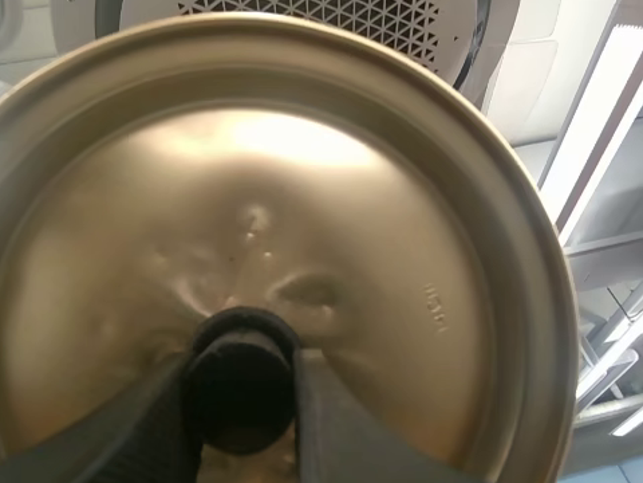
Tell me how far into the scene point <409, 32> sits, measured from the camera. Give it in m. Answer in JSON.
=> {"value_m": 1.107}
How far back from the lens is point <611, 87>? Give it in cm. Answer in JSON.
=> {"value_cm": 138.8}
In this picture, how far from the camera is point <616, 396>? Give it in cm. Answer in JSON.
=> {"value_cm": 458.3}
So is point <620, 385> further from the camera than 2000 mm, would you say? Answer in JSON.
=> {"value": true}
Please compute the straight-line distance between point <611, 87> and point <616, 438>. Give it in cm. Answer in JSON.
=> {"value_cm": 440.6}
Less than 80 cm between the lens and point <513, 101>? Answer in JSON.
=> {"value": false}
